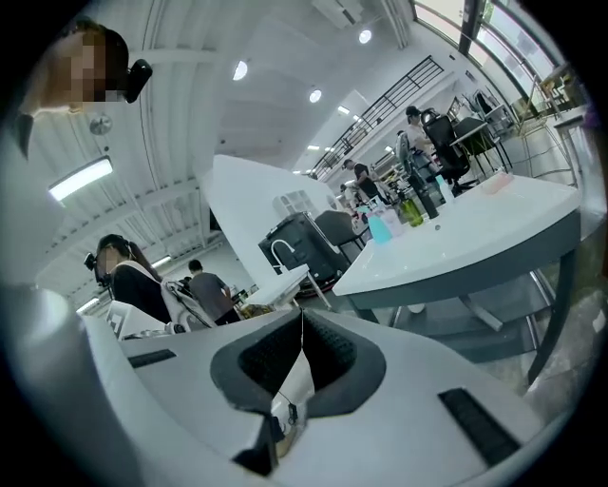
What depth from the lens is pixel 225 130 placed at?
3776mm

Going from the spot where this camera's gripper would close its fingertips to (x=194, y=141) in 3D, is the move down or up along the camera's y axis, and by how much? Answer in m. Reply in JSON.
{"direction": "up", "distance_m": 1.264}

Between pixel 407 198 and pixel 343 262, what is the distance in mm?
1362

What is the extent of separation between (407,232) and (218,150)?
6.144 m

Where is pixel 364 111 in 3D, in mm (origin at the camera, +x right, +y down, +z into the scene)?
(2174, -4679, 3968)

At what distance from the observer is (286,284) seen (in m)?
1.129

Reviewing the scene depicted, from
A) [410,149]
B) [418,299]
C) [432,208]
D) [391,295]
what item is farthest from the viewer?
[410,149]

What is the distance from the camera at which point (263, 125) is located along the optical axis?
4329mm

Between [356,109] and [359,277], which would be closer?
[359,277]

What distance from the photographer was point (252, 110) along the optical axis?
11.719 feet

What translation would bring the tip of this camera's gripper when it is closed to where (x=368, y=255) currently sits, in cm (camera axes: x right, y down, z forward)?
(27.4, 1.2, 46.7)

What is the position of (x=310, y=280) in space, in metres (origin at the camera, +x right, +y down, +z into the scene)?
(0.047, 0.344, 1.200)

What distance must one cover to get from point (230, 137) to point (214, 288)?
5117mm

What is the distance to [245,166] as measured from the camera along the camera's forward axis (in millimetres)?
3005

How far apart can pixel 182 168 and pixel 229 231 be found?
1259 mm

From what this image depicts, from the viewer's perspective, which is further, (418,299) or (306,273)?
(306,273)

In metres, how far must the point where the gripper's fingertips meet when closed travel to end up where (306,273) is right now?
1.122

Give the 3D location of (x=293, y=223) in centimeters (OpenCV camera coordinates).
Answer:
(-13.9, -20.3, 170.1)

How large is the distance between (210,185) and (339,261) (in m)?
2.055

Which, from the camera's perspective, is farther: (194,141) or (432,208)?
(194,141)

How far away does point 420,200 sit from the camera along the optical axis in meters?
0.453

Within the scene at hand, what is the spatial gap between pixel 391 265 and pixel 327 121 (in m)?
6.235

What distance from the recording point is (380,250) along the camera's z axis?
533 millimetres

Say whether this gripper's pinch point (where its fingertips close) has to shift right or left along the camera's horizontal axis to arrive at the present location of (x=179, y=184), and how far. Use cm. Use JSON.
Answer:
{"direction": "left", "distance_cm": 200.8}

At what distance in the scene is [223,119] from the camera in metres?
3.356

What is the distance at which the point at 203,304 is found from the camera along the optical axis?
1.534 metres

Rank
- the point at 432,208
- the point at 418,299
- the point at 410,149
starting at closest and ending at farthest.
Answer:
the point at 418,299 < the point at 432,208 < the point at 410,149
